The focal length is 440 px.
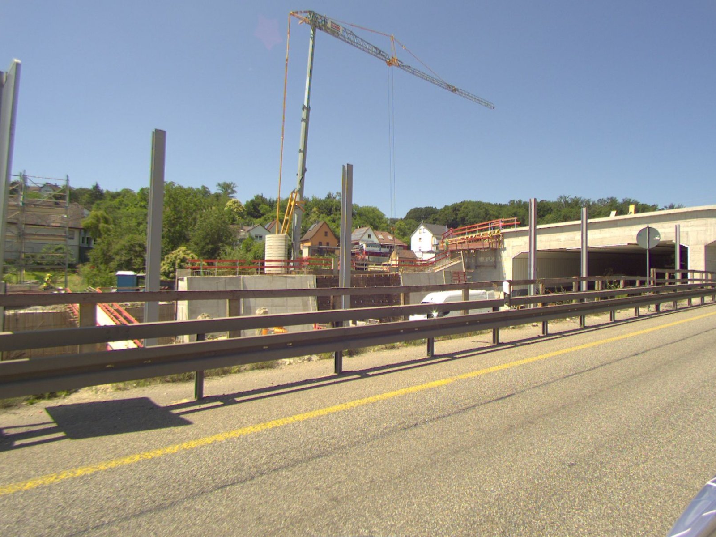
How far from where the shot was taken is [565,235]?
141ft

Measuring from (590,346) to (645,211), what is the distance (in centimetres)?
3555

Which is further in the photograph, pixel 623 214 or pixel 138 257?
pixel 138 257

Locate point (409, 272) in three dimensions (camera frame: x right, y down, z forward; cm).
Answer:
(505, 35, 4355)

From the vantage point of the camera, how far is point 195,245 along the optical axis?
228 feet

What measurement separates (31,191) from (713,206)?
50065 millimetres

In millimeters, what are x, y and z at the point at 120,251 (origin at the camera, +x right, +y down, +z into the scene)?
(-30616, -2124, 57711)

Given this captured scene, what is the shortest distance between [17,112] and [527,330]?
33.8 ft

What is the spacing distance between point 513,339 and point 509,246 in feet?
133

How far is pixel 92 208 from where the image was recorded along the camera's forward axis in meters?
74.0

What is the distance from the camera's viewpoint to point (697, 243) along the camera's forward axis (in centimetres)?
3465

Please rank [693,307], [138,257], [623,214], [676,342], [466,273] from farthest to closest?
[138,257]
[466,273]
[623,214]
[693,307]
[676,342]

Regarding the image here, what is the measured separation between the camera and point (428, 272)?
45.3 meters

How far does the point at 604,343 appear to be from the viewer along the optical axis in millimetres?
8775

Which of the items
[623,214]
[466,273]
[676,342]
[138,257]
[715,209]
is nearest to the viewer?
[676,342]

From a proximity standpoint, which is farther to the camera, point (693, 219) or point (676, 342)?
point (693, 219)

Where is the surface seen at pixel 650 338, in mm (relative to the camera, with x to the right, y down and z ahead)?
(6391, 1463, 9614)

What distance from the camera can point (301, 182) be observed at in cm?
4832

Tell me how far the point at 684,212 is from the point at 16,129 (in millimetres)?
43133

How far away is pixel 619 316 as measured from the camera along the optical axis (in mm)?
13431

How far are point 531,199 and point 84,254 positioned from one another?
240ft

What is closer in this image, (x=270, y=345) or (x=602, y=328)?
(x=602, y=328)

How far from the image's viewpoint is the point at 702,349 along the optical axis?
8133mm
